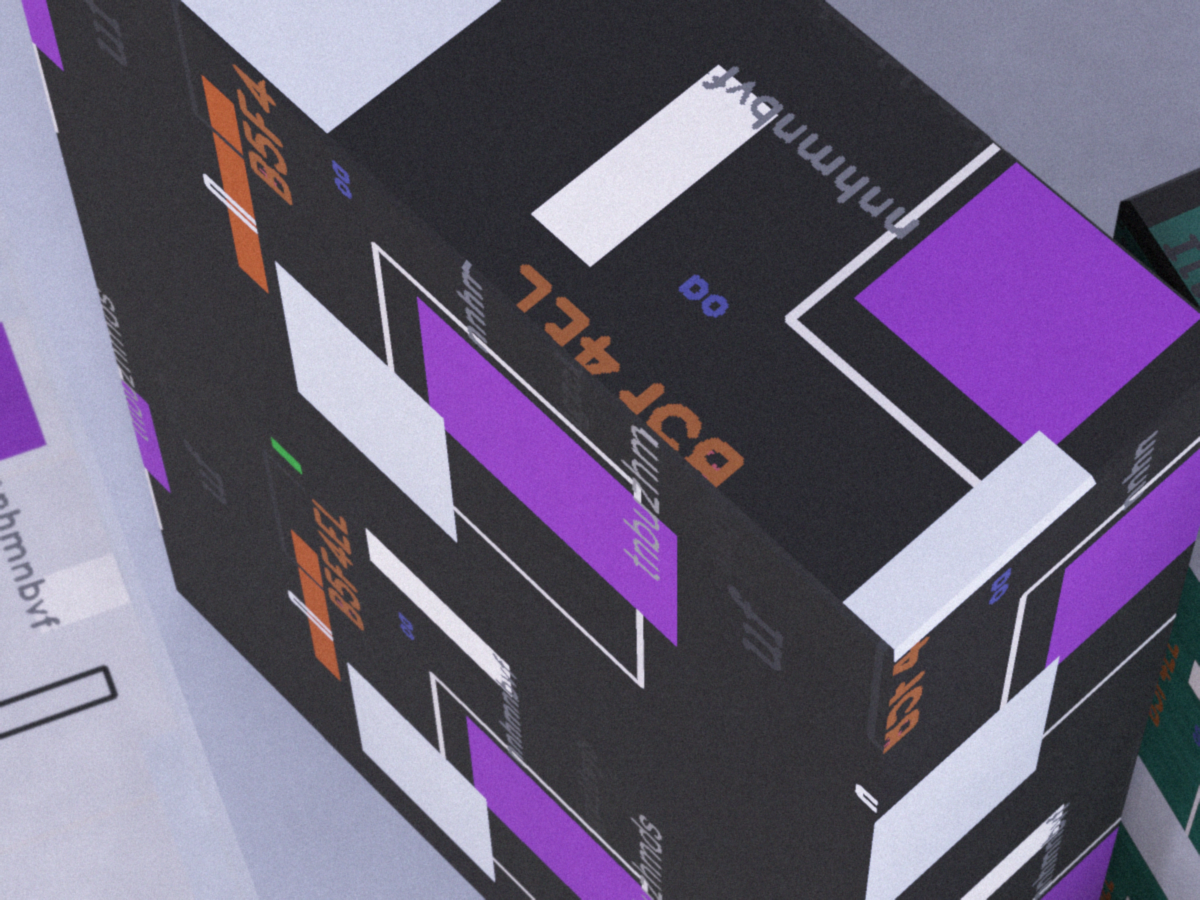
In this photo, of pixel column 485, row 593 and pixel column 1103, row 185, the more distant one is pixel column 1103, row 185.
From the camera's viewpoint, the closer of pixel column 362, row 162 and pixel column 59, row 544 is pixel column 362, row 162.
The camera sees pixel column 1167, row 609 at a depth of 460 millimetres.
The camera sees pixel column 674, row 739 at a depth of 466 millimetres.
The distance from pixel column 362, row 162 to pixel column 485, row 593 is 87 millimetres.
